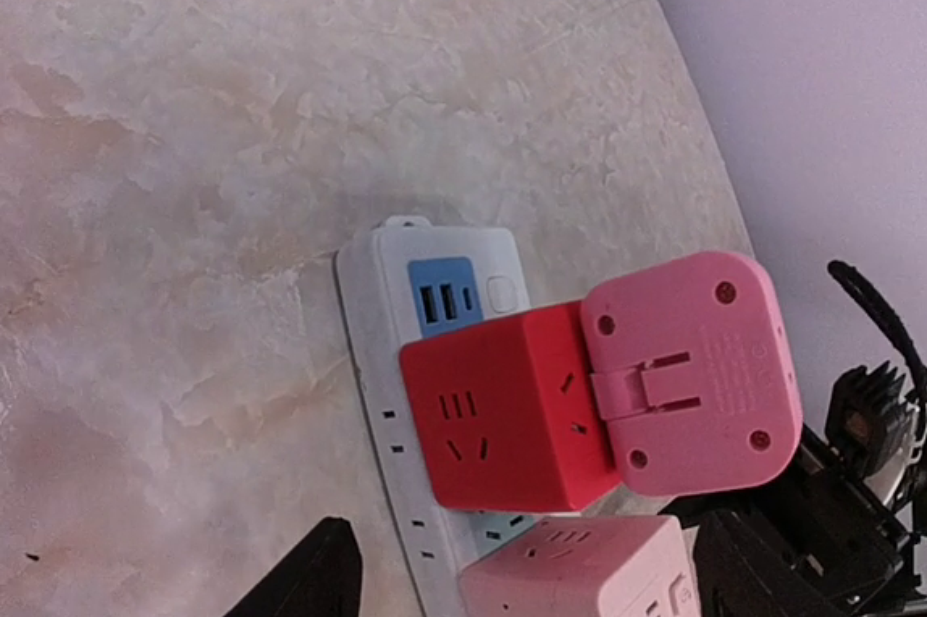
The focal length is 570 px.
Which way, right or left in the camera view, would the red cube near 511,433 need to slide to close the horizontal gap with the pink adapter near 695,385?
Answer:
Right
Suppose a toss meant for the pink adapter hit the red cube near 511,433 instead. Did it go wide to the right or left of the target, as seen by the camera?
Answer:
Left
